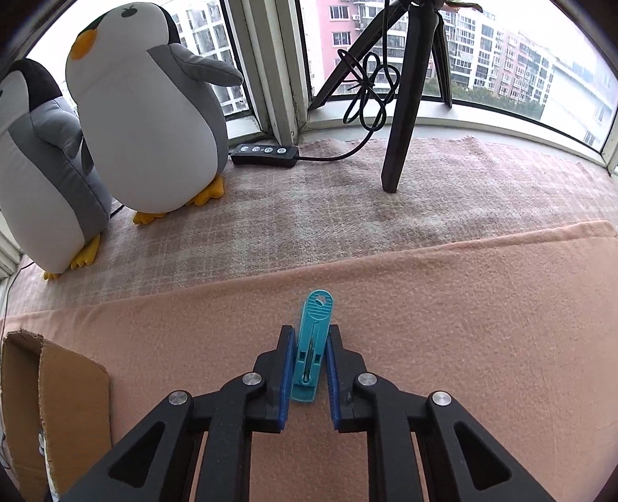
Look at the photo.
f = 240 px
Input: Which has the larger depth value, pixel 372,267 or pixel 507,204?
Options: pixel 507,204 | pixel 372,267
Output: pixel 507,204
Input: Which has the larger depth value, pixel 112,264 or pixel 468,116?
Options: pixel 468,116 | pixel 112,264
Output: pixel 468,116
Input: How far back from the lens is pixel 425,283?
Options: 5.4 inches | 9.7 inches
Output: 5.4 inches
Input: Depth estimate for pixel 340,322, please.
Options: 5.1 inches | 2.4 inches
Output: 5.1 inches
Input: How far away from the viewer does pixel 261,299 sit?
Options: 5.6 inches | 2.8 inches | 11.4 inches
Output: 5.6 inches
